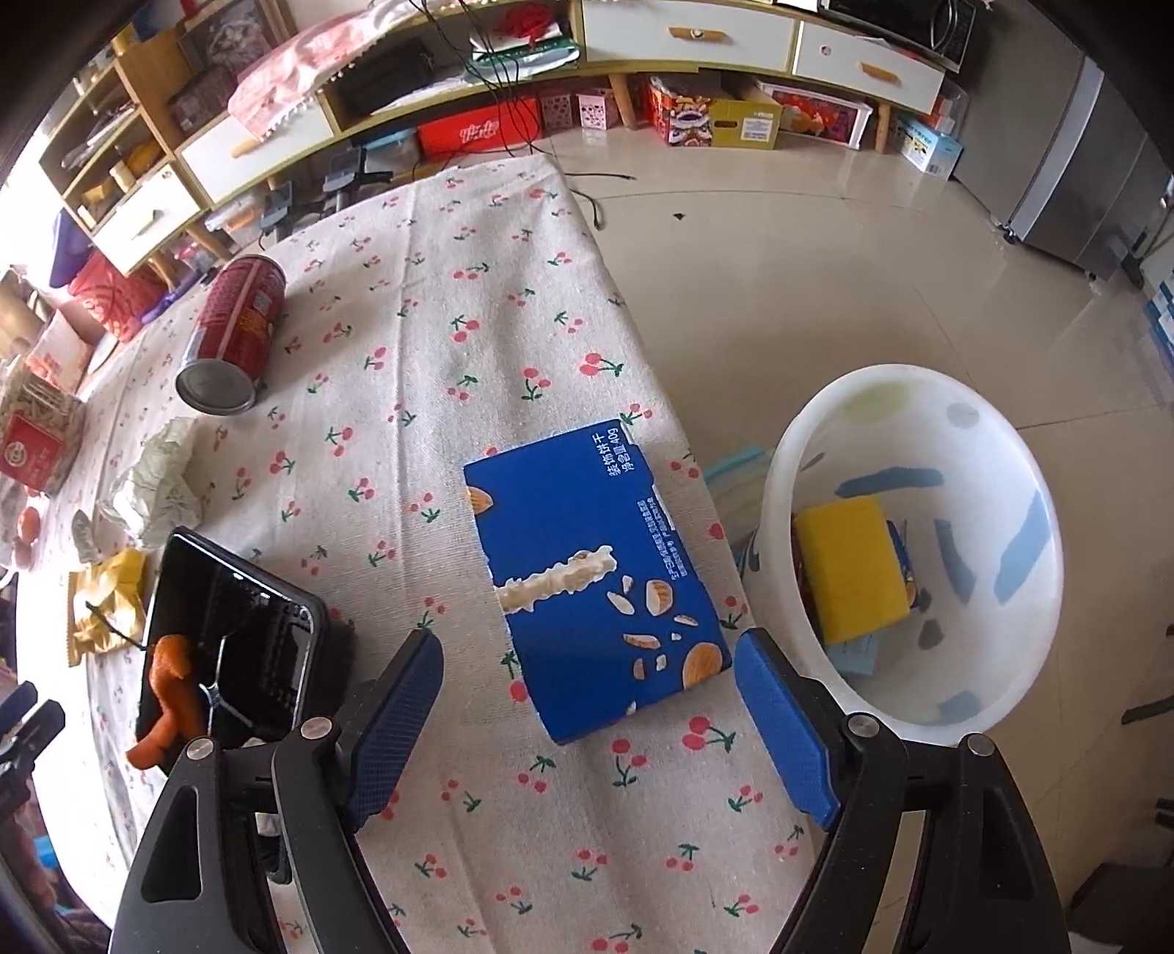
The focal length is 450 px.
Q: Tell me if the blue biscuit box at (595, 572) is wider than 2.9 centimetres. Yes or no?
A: Yes
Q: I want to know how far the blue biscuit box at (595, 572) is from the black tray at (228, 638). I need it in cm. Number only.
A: 14
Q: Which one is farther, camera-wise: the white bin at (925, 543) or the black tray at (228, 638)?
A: white bin
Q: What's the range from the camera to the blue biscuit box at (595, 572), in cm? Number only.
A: 13
